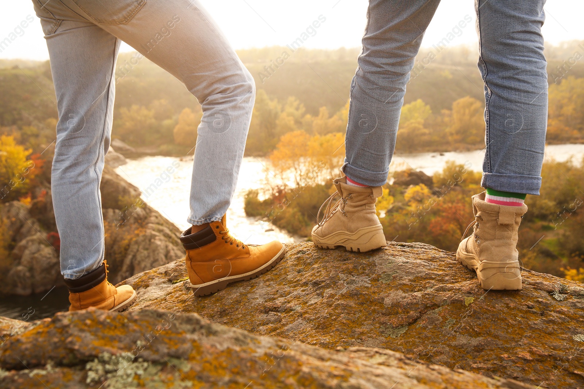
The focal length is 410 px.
Give me a length estimate for the rolled-up jeans cuff @ column 512, row 183. Tell me briefly.
Answer: Best guess, 15.9 centimeters.
how far away is the rolled-up jeans cuff @ column 512, row 183 from the camera in this shot
Tell me briefly.
Answer: 109.2 centimeters or so.
Order the tan leather hiking boot @ column 225, row 258 and the striped sock @ column 504, row 198 by distance to the camera: which is closest? Answer in a sentence.
Answer: The striped sock is nearer the lens.
